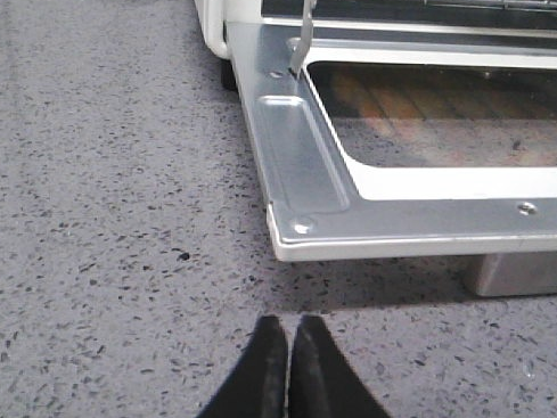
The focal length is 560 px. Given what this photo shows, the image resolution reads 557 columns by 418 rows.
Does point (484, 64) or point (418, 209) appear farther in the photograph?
point (484, 64)

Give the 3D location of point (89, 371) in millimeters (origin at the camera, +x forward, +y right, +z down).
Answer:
(163, -54, 46)

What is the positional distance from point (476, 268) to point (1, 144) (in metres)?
0.202

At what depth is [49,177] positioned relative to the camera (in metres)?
0.232

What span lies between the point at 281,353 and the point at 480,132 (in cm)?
22.0

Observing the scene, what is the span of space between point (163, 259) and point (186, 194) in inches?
1.49

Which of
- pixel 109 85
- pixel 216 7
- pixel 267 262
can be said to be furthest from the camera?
pixel 109 85

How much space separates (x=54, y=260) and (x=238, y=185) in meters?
0.077

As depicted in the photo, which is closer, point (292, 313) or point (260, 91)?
point (292, 313)

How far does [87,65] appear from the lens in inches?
12.53

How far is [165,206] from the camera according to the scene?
22.1cm

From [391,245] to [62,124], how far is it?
0.174 meters

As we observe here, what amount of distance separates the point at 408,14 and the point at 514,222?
0.586ft

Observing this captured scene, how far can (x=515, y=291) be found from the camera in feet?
0.648

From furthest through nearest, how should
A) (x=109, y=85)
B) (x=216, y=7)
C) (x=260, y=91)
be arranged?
(x=109, y=85) → (x=216, y=7) → (x=260, y=91)

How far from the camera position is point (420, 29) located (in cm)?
30.7

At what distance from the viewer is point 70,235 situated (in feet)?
0.674

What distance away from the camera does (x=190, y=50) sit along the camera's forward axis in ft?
1.134

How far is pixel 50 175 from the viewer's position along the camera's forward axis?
23.2 centimetres

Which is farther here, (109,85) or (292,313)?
(109,85)

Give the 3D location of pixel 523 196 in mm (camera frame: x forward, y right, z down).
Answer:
(197, 86, -4)

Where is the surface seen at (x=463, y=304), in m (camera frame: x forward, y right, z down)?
(0.196, 0.064, 0.033)

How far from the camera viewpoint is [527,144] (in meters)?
0.276
